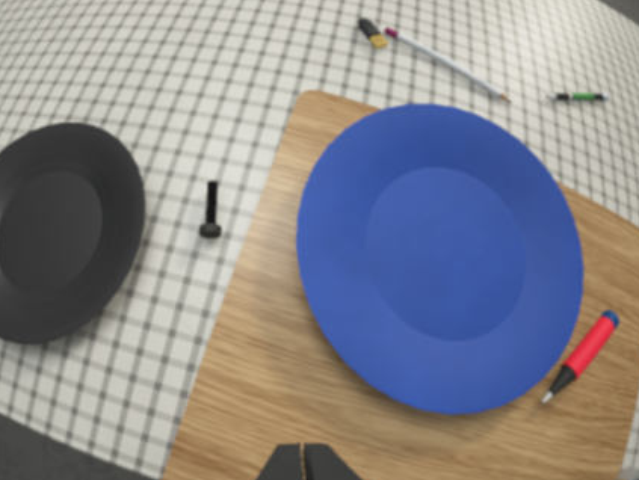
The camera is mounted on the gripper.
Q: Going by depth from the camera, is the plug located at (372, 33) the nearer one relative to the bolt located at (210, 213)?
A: no
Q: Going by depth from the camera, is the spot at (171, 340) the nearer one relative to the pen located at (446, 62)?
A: yes
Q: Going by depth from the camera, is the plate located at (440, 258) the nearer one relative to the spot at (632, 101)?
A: yes
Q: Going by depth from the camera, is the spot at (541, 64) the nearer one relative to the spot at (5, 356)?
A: no
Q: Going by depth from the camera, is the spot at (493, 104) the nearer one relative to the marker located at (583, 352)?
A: no
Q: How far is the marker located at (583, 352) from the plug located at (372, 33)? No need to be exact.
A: 31 cm
